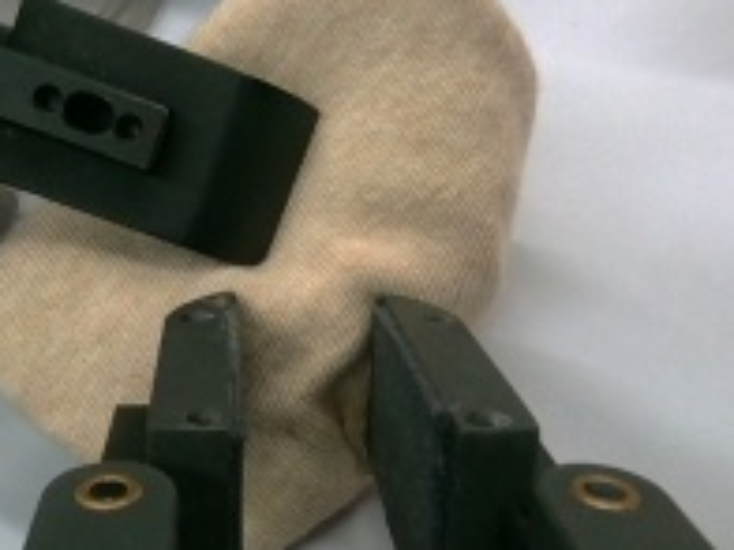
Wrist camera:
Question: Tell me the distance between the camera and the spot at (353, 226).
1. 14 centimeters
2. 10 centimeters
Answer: 2. 10 centimeters

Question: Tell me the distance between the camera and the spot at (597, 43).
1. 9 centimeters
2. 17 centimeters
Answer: 2. 17 centimeters

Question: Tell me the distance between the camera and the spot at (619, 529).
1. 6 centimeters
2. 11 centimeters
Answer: 1. 6 centimeters

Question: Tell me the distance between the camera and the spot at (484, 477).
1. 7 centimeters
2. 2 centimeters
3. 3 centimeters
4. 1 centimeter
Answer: 1. 7 centimeters

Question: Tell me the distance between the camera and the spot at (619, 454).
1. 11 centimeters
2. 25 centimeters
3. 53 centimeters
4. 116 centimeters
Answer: 1. 11 centimeters

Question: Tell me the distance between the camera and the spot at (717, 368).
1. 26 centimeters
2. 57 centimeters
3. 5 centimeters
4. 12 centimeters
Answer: 4. 12 centimeters

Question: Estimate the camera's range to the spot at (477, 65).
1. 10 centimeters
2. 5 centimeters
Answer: 1. 10 centimeters

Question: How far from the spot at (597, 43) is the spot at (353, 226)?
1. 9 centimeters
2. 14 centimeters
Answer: 1. 9 centimeters

